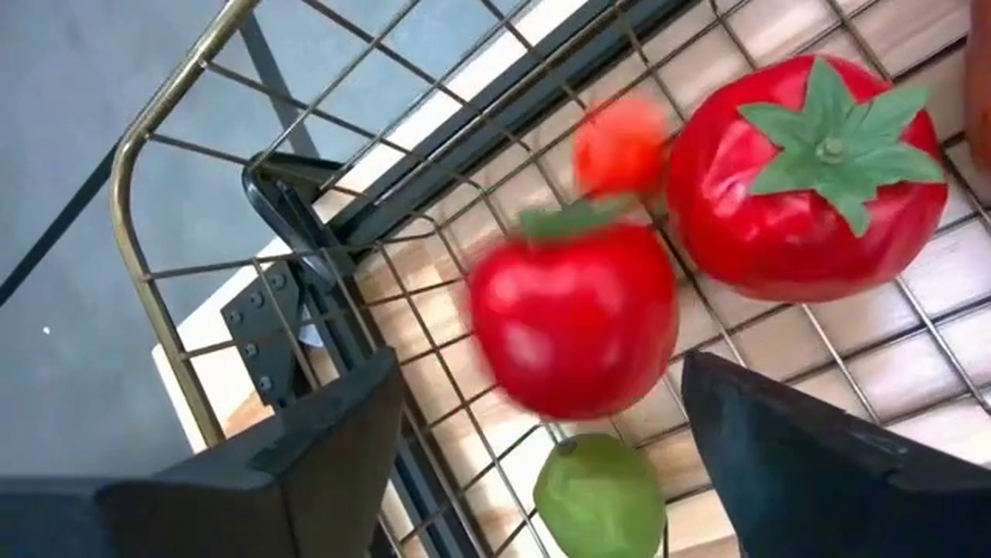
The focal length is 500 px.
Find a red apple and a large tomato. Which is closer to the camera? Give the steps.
Red apple: at (573, 316), depth ≈ 14.8 cm
Large tomato: at (805, 177), depth ≈ 12.0 cm
Compare the depths: 12.0 < 14.8
Closer: large tomato
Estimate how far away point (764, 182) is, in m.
0.122
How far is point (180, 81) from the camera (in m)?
0.122
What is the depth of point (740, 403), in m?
0.084
